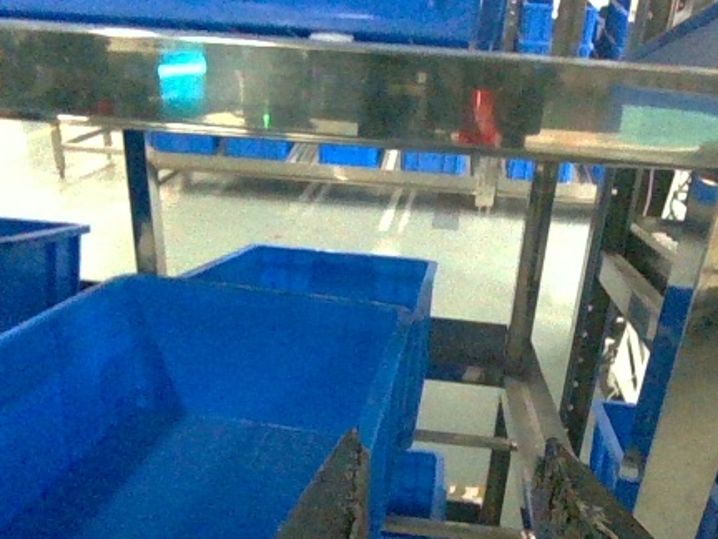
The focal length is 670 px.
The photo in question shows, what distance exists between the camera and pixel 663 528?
0.34 metres

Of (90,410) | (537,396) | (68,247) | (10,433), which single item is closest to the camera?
(10,433)

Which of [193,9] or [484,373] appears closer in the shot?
[193,9]

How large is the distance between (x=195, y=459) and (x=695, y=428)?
1.650 feet

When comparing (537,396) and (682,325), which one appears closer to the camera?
(682,325)

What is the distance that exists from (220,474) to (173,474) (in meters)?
0.04

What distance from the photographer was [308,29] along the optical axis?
33.6 cm

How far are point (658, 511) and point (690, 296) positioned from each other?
12.2 cm

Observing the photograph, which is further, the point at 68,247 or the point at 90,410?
the point at 68,247

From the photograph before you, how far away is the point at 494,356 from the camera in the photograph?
109.2cm

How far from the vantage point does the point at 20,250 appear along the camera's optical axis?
103.6 centimetres

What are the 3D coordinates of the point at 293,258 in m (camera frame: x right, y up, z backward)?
(-0.111, 0.017, -1.142)

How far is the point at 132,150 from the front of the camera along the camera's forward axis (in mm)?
1089

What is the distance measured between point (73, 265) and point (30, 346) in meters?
0.65

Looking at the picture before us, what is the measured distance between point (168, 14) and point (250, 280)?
2.516 feet

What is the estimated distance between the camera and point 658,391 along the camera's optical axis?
0.32m

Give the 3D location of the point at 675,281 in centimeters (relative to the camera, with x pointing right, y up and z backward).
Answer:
(15.1, -0.6, -31.2)

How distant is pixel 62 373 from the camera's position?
621mm

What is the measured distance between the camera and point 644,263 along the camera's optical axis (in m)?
0.90

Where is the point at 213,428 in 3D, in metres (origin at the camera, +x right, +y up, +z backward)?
(-0.159, -0.175, -0.730)

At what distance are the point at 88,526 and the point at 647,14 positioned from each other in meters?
0.86

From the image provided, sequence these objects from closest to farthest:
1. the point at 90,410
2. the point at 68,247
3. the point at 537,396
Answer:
the point at 90,410
the point at 537,396
the point at 68,247

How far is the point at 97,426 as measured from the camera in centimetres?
68.8
